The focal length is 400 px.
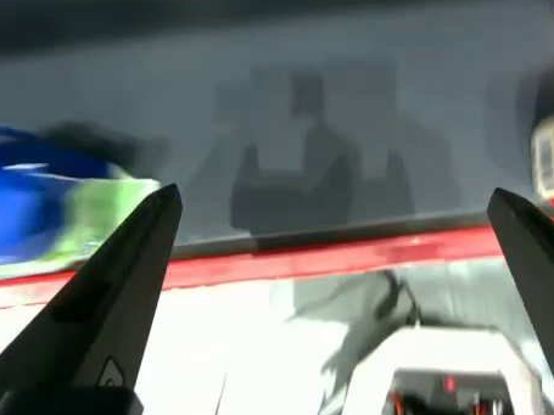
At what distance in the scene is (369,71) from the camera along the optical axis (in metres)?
0.234

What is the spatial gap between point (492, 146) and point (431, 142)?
35 mm

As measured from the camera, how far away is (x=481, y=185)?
8.65 inches

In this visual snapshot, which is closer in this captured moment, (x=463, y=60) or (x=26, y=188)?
(x=26, y=188)

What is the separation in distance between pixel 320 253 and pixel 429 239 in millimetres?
64

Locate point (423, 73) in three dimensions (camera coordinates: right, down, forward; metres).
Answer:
(0.086, -0.079, 0.230)

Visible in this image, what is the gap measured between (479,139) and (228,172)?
147mm

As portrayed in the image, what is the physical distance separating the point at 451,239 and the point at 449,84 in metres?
0.091

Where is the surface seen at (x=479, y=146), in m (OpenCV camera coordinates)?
(0.117, -0.035, 0.222)

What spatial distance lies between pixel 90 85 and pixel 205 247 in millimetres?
122

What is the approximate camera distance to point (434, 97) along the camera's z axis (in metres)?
0.228

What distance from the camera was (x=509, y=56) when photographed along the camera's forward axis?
8.92 inches

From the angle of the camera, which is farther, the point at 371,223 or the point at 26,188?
the point at 371,223

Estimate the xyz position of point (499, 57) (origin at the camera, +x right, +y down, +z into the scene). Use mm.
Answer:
(132, -89, 227)

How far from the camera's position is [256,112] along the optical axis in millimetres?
238

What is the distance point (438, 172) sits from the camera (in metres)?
0.223

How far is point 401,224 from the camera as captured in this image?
223 mm

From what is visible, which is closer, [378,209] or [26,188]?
[26,188]

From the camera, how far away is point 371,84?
233 mm

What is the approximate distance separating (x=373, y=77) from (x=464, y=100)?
0.055 m

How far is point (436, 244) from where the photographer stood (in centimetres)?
22.5
